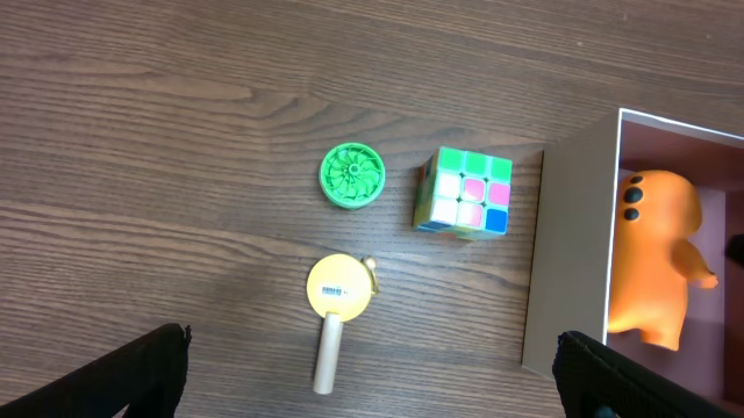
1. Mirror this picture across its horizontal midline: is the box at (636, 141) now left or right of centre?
right
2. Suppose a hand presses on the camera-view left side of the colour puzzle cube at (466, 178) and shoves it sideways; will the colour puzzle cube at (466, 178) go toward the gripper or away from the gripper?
away from the gripper
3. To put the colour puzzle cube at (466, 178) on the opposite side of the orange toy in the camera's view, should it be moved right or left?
right
